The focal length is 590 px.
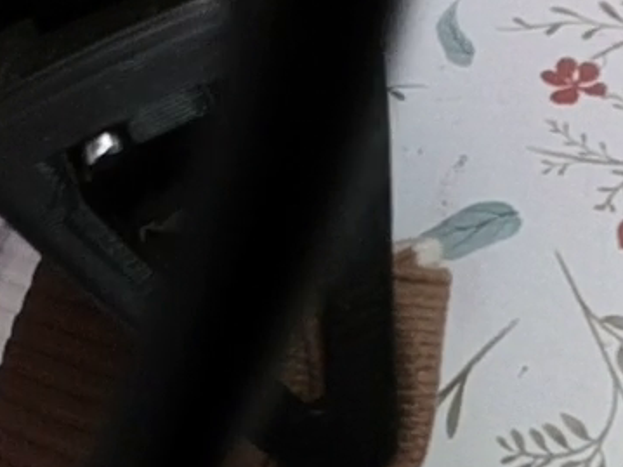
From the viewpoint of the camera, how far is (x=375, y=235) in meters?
0.086

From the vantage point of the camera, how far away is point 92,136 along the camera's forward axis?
2.91 inches

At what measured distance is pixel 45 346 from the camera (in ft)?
0.436

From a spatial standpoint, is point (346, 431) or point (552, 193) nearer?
point (346, 431)

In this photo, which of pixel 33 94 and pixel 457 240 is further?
pixel 457 240

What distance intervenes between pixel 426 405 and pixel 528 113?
0.081 metres

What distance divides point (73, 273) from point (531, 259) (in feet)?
0.297

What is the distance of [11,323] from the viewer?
5.45 inches

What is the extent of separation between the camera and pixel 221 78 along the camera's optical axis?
7.6cm

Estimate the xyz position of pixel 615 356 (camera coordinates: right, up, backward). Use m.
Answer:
(0.060, -0.024, -0.104)

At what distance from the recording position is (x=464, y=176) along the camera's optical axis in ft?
0.445

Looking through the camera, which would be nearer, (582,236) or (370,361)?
(370,361)

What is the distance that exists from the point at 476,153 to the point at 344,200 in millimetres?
66

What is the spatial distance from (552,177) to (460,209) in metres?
0.024

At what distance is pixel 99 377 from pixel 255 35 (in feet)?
0.292

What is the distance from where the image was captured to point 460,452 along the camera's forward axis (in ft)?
0.336

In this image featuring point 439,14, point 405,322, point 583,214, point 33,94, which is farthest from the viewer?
point 439,14

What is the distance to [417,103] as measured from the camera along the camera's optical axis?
15.2 centimetres

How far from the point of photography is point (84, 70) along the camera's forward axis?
0.069m

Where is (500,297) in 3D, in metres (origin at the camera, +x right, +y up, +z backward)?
(0.039, -0.013, -0.117)

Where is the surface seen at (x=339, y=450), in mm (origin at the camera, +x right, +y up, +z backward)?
(4, -33, -87)

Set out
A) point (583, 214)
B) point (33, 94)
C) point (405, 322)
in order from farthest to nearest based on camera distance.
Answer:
point (583, 214), point (405, 322), point (33, 94)

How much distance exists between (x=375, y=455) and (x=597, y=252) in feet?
0.218
